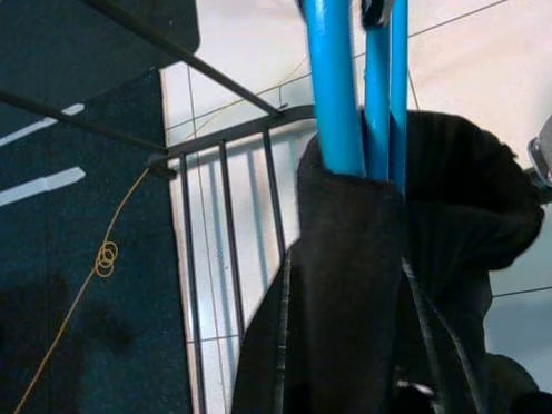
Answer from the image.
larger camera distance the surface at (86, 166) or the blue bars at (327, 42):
The surface at (86, 166).
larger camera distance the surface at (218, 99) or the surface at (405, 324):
The surface at (218, 99).
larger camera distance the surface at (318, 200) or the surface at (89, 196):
The surface at (89, 196).
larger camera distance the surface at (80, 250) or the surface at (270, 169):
The surface at (80, 250).
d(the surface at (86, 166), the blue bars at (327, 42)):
142.5 centimeters.
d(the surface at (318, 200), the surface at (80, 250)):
135.9 centimeters.
